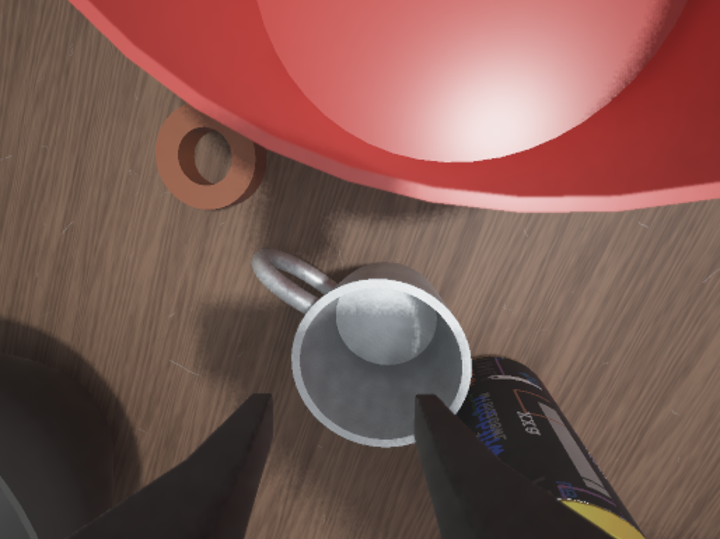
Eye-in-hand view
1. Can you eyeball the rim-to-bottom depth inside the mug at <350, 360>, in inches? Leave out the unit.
2.6
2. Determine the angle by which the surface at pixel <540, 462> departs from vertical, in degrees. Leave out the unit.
0
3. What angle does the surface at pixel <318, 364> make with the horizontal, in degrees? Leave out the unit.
85
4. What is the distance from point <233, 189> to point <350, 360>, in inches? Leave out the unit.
4.8
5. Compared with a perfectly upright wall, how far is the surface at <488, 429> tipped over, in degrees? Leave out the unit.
0
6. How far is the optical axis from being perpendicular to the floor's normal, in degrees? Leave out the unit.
76
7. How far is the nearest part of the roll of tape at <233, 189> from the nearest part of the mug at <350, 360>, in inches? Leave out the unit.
1.4
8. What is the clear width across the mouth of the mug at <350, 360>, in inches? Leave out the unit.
2.9
